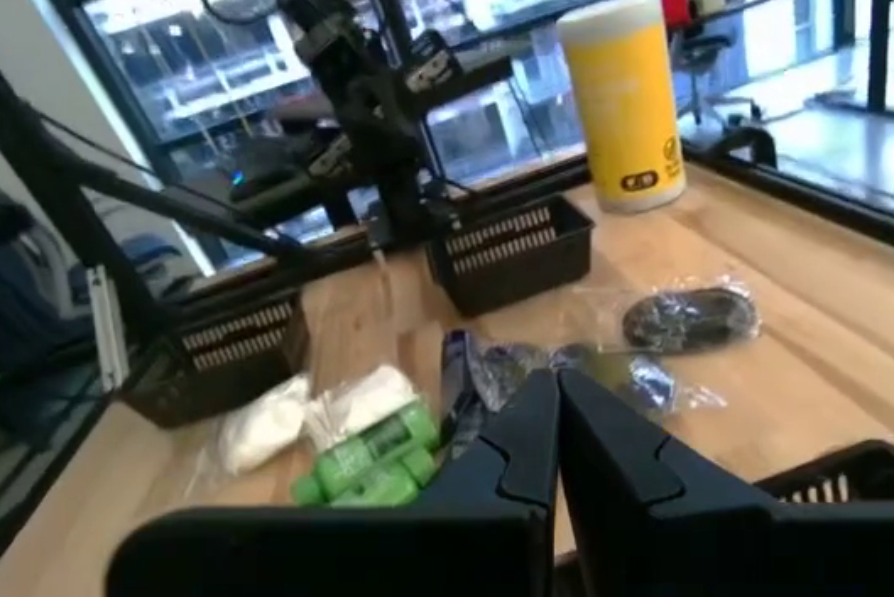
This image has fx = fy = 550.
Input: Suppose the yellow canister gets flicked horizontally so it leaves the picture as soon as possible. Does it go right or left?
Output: right
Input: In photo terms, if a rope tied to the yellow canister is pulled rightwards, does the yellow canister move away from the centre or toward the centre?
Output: away from the centre
